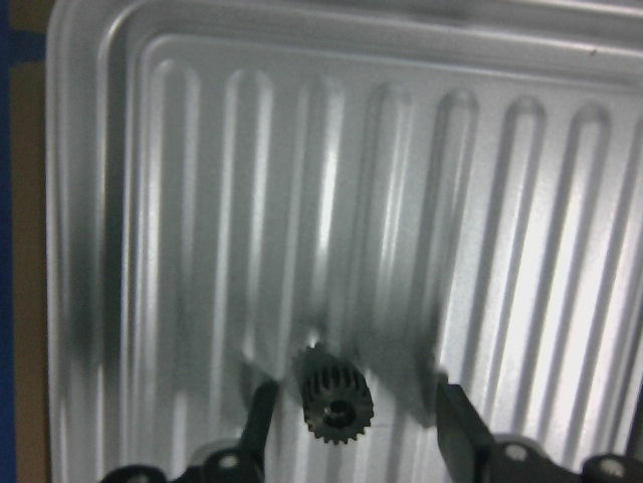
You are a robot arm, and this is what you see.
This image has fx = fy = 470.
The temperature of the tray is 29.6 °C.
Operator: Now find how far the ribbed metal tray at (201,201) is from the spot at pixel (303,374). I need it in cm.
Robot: 6.4 centimeters
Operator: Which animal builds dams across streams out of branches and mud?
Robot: The beaver
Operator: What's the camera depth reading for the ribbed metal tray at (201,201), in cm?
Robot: 13.8 centimeters
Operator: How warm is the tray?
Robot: The tray is at 29.6 °C.
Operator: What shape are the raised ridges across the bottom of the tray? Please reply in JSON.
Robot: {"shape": "long, straight bars with rounded ends"}
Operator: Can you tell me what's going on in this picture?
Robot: A small dark toothed gear sits on a ribbed silvery tray, with the black fingers of a gripper on either side of it.
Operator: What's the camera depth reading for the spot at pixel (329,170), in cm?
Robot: 13.8 centimeters
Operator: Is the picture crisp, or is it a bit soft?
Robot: The picture is a bit soft, with slightly blurry edges.
